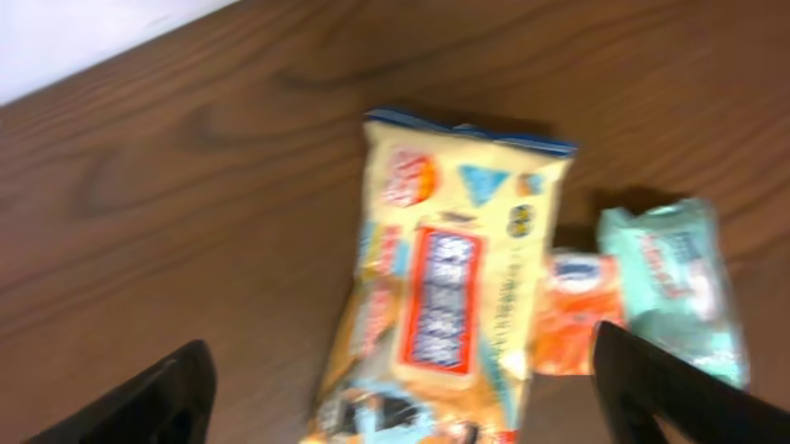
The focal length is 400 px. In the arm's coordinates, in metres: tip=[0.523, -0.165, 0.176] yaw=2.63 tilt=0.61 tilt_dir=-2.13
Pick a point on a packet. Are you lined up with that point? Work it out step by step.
Packet: pixel (426, 376)
Spot straight below the gripper: (384, 322)
Offset right in the picture ≈ 0.025 m
Offset up in the picture ≈ -0.030 m
Picture right, in the arm's axes = (cos(yaw), sin(yaw)) = (cos(2.63), sin(2.63)) = (-0.872, 0.490)
Picture up, in the arm's axes = (-sin(yaw), cos(yaw)) = (-0.490, -0.872)
Move = offset right · picture right + offset up · picture up = 0.025 · (-0.872, 0.490) + (-0.030) · (-0.490, -0.872) = (-0.007, 0.038) m
Target = tip + move = (0.523, -0.165) + (-0.007, 0.038) = (0.516, -0.127) m
Length of the move = √((-0.007)² + 0.038²) = 0.039 m
Lined up (within 0.02 m)? 0.039 ≥ 0.02, so no
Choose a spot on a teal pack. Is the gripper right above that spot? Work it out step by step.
Teal pack: pixel (662, 242)
Spot straight below the gripper: (384, 322)
Offset right in the picture ≈ 0.175 m
Offset up in the picture ≈ 0.050 m
Picture right, in the arm's axes = (cos(yaw), sin(yaw)) = (cos(2.63), sin(2.63)) = (-0.872, 0.490)
Picture up, in the arm's axes = (-sin(yaw), cos(yaw)) = (-0.490, -0.872)
Move = offset right · picture right + offset up · picture up = 0.175 · (-0.872, 0.490) + 0.050 · (-0.490, -0.872) = (-0.177, 0.042) m
Target = tip + move = (0.523, -0.165) + (-0.177, 0.042) = (0.346, -0.123) m
Length of the move = √((-0.177)² + 0.042²) = 0.182 m
Lined up (within 0.02 m)? 0.182 ≥ 0.02, so no
